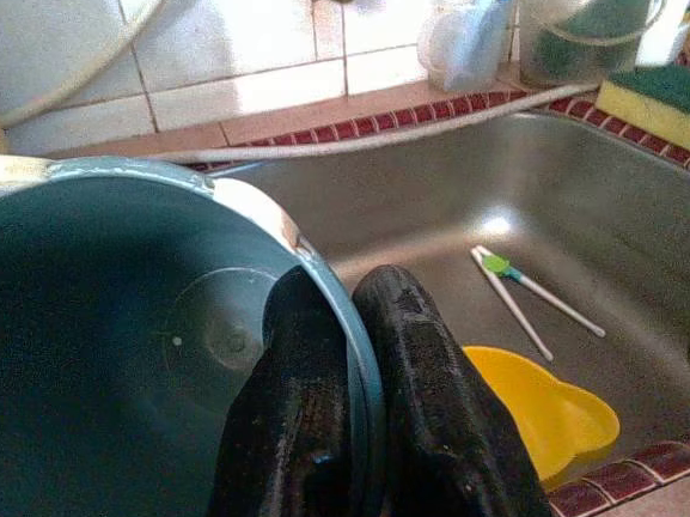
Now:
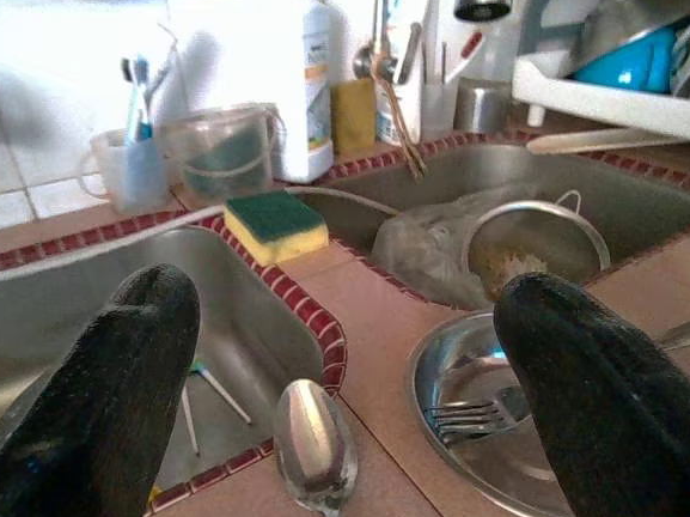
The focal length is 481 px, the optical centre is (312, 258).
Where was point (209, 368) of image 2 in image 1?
[528, 274]
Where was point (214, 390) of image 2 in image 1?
[542, 299]
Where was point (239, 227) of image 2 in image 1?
[640, 104]
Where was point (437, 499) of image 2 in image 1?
out of view
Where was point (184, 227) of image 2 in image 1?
[529, 111]
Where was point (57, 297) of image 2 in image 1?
[383, 179]
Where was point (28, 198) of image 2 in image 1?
[344, 68]
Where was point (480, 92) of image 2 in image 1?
out of view
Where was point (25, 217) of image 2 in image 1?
[338, 90]
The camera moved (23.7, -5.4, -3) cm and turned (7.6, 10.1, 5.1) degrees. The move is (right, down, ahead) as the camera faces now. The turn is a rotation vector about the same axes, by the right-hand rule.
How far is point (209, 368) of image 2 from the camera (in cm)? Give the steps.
Same point in image 1: (528, 274)
Lens distortion: small
Corrected for the turn = (528, 274) rotated by (-7.6, -10.1, -5.1) degrees = (438, 321)
Disparity in x = 438 - 209 = 229 px
Pixels from centre = 438 - 312 = 126 px
Depth = (focal length · move right - pixels from centre · move ahead) / disparity = (481 · 23.7 - 126 · (-3)) / 229 = (11399.7 - (-378)) / 229 = 11777.7 / 229 = 51.4 cm
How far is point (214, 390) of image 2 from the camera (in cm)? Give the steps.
Same point in image 1: (542, 299)
Lens distortion: small
Corrected for the turn = (542, 299) rotated by (-7.6, -10.1, -5.1) degrees = (453, 343)
Disparity in x = 453 - 214 = 239 px
Pixels from centre = 453 - 312 = 141 px
Depth = (focal length · move right - pixels from centre · move ahead) / disparity = (481 · 23.7 - 141 · (-3)) / 239 = (11399.7 - (-423)) / 239 = 11822.7 / 239 = 49.5 cm
